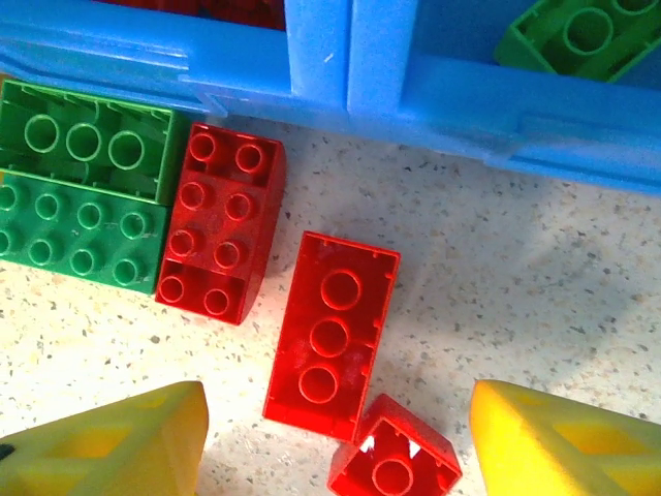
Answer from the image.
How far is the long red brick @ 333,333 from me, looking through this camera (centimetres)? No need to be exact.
About 13 cm.
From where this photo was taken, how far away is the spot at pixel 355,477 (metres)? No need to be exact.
About 0.13 m.
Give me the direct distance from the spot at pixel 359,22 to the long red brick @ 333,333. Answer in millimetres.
About 91 mm.
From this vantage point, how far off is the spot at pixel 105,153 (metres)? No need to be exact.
About 0.14 m.
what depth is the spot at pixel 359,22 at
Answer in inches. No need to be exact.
About 3 in.
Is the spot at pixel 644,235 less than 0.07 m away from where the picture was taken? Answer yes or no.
No.
